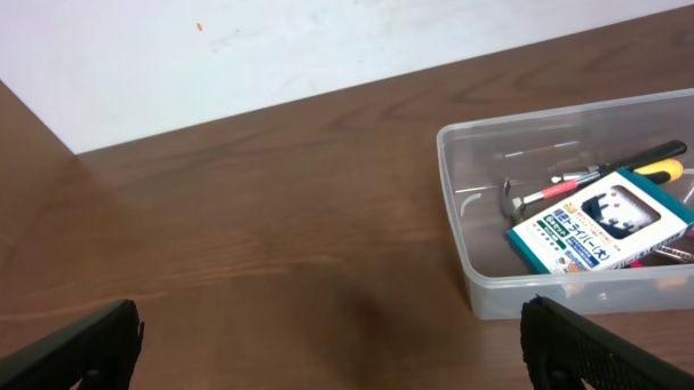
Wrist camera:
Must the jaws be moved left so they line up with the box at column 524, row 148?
No.
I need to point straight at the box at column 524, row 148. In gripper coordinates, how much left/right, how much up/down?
Right 20.1 cm, down 7.0 cm.
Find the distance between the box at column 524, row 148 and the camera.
40.3 cm.
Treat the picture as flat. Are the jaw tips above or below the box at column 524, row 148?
Below.
